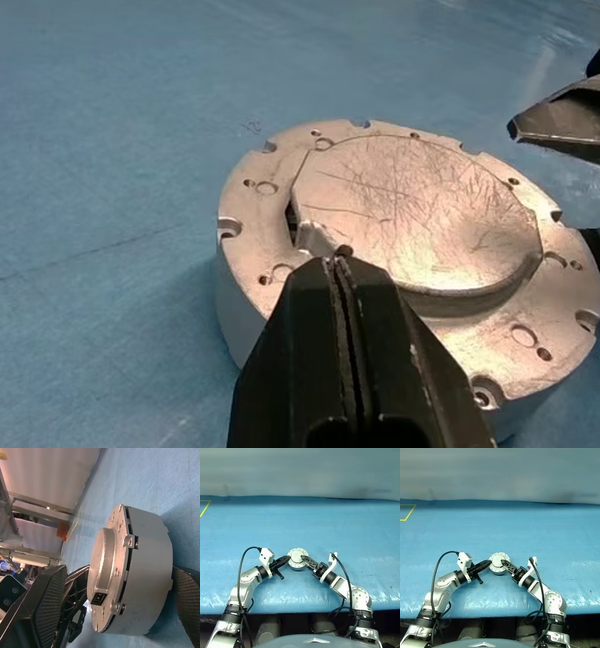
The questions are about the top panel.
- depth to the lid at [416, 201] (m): 0.133
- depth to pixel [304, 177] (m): 0.132
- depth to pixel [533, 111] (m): 0.142
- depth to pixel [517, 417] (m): 0.116
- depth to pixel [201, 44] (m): 0.303
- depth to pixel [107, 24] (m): 0.297
